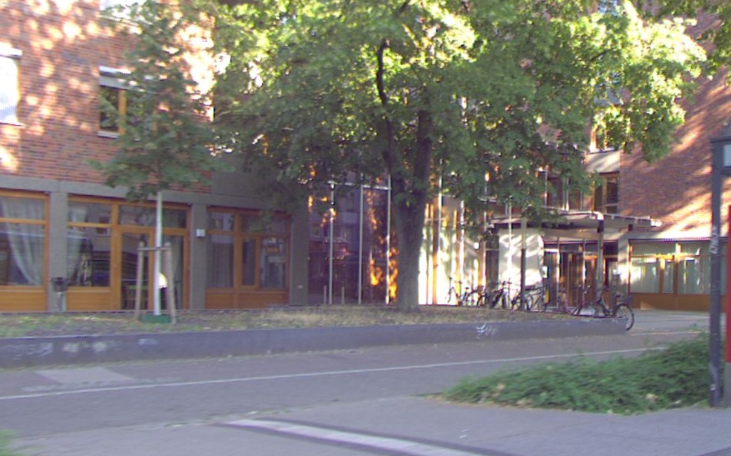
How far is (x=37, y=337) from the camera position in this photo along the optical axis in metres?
11.4

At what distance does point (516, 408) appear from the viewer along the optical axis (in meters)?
7.75

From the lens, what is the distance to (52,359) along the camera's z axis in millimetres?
11593

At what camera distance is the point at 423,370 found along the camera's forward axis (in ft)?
39.0

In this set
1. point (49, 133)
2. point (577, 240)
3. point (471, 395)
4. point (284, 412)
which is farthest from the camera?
point (577, 240)

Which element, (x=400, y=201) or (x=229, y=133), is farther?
(x=400, y=201)

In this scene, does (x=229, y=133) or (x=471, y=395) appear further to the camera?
(x=229, y=133)

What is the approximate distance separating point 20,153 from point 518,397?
16155 millimetres

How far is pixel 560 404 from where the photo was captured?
8093mm

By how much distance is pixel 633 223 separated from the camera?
3392cm

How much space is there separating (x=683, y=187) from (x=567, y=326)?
1904cm

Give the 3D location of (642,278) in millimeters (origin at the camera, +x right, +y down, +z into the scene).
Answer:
(13213, 2357, 39321)

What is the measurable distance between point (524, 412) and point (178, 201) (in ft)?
57.5

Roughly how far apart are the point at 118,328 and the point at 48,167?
9139 mm

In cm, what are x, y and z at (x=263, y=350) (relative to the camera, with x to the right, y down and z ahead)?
(-172, 199, 1386)

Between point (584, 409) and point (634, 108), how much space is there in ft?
50.8

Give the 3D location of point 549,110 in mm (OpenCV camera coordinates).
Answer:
(4184, -2543, 18906)

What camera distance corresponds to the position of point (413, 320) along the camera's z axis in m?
16.4

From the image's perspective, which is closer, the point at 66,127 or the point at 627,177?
the point at 66,127

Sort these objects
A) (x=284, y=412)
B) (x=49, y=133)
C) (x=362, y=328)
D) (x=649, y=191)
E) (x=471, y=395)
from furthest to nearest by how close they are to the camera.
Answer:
(x=649, y=191) > (x=49, y=133) > (x=362, y=328) > (x=471, y=395) > (x=284, y=412)

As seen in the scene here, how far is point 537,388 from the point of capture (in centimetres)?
854

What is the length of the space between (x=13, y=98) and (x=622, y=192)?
87.3 feet

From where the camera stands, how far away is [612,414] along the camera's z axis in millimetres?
7237
